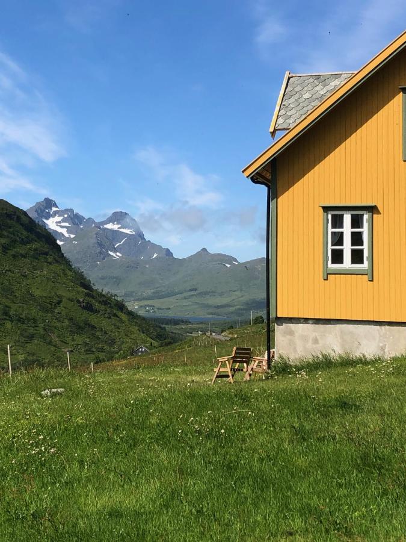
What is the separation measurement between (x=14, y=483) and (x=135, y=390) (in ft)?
24.4

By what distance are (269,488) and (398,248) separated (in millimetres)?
12582

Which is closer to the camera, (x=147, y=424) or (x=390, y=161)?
(x=147, y=424)

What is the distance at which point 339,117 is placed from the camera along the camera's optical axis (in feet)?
60.1

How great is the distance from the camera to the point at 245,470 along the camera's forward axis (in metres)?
7.48

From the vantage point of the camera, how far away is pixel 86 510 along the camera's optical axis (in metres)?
6.71

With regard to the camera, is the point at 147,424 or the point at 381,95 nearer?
the point at 147,424

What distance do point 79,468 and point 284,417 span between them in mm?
3683

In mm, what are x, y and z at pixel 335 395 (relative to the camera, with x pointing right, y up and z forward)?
(2714, -2548, 10953)

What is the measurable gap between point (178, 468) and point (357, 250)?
484 inches

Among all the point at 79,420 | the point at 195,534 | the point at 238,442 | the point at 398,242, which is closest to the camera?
the point at 195,534

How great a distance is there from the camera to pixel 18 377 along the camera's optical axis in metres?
21.5

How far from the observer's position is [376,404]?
10.0 meters

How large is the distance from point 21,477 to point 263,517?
3968mm

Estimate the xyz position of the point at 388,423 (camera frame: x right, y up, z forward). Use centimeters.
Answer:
(304, -248, 877)

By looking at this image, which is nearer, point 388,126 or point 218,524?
point 218,524

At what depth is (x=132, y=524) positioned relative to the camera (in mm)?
6250

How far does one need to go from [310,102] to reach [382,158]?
4.48 metres

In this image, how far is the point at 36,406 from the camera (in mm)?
13117

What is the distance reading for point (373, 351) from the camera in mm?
17516

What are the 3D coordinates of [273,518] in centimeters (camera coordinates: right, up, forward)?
(80, -279, 606)

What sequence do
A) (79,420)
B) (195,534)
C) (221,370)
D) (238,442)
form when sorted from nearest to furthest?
(195,534)
(238,442)
(79,420)
(221,370)

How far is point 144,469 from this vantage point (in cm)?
786
